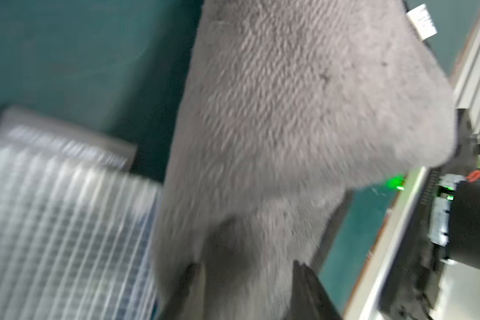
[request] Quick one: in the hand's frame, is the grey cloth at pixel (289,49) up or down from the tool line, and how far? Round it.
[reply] It's 3 in up.
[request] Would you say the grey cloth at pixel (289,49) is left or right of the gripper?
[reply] Hmm, right.
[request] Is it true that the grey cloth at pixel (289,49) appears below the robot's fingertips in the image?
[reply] No.
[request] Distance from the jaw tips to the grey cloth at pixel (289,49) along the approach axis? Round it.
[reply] I'd say 1 in.
